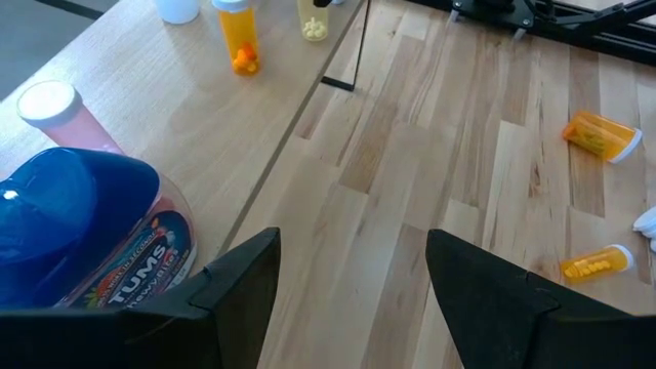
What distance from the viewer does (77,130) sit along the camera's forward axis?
0.558 ft

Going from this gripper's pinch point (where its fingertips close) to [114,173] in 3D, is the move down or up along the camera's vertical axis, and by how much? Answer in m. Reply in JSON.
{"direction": "up", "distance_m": 0.024}

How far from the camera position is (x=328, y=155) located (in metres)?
0.40

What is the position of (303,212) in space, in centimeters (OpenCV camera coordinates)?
(-2.9, 2.8, 36.7)

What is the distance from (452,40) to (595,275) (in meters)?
0.38

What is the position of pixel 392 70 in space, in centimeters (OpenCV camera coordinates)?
(9.0, -16.9, 47.9)

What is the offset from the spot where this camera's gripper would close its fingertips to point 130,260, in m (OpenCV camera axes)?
(-0.089, 0.010, 0.020)

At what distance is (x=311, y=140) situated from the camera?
413 mm

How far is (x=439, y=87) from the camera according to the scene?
46.6cm

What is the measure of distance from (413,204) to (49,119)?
12.69 inches

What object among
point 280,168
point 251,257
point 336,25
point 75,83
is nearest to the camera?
point 251,257

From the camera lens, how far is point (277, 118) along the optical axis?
9.44 inches

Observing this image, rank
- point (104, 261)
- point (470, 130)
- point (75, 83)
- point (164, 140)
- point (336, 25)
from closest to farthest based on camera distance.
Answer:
point (104, 261) < point (164, 140) < point (75, 83) < point (336, 25) < point (470, 130)

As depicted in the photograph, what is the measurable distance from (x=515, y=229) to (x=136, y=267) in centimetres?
37.0

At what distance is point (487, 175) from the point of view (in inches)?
15.76

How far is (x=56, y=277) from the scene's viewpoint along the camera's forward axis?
0.343ft

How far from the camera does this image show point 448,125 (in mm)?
435

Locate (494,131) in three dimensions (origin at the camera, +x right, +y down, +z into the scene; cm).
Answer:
(21.6, -7.3, 43.3)

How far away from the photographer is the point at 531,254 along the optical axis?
35.5 cm

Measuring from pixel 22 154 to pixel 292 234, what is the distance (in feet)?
0.74

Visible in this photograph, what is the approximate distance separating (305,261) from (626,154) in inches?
15.57

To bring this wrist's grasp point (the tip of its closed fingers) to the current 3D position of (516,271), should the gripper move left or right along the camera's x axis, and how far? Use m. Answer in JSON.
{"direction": "right", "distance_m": 0.032}

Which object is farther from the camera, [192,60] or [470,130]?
[470,130]

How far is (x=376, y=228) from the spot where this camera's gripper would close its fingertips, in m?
0.26

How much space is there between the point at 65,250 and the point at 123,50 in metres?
0.22

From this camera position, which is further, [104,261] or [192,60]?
[192,60]

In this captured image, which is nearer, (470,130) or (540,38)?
(470,130)
